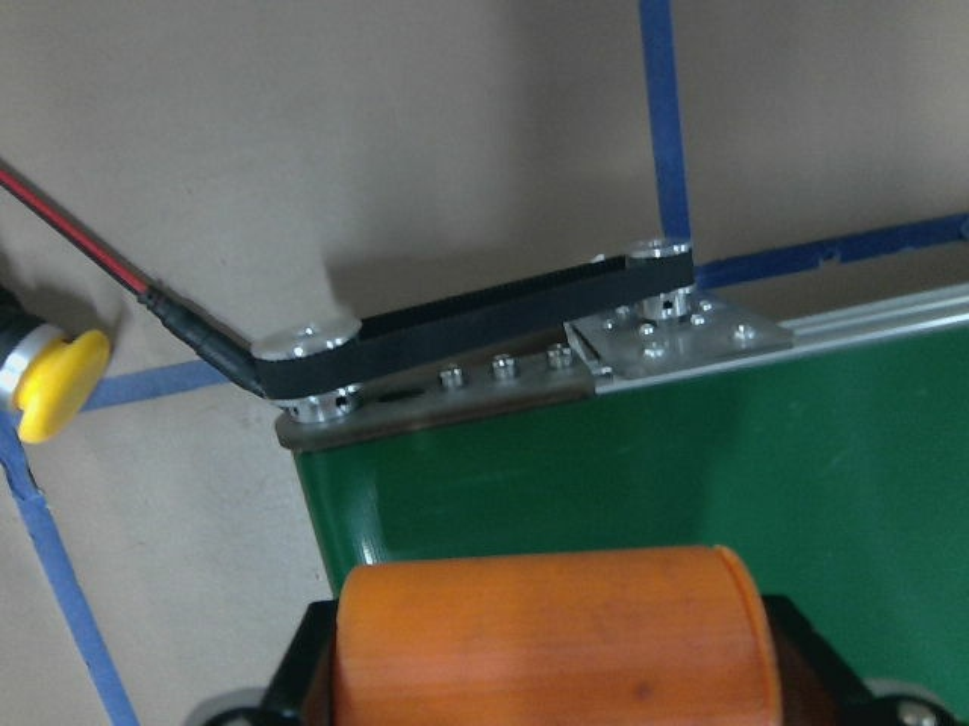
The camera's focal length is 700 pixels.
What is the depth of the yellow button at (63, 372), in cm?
20.2
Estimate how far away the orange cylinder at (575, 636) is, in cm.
13.0
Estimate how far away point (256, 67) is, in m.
0.211
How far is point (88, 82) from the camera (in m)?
0.208
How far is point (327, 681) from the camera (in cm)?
12.8
